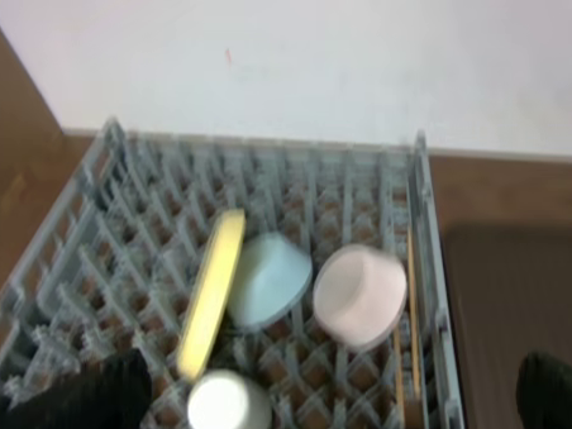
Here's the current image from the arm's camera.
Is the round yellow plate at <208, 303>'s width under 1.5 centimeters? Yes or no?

No

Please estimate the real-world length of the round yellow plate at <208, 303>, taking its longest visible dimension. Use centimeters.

About 16.5 centimeters

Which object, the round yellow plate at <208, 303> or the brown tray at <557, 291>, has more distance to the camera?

The brown tray

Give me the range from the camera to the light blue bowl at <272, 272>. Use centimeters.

About 44.9 centimeters

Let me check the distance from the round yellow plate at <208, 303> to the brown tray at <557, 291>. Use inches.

About 18.5 inches

